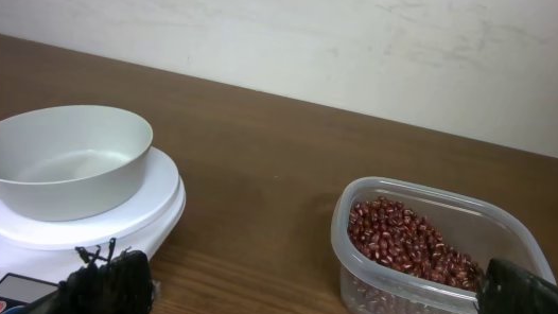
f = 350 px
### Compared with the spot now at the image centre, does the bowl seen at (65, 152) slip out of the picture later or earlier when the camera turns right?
earlier

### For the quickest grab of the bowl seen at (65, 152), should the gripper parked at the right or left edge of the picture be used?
left

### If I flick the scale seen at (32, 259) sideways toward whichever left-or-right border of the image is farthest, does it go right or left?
right

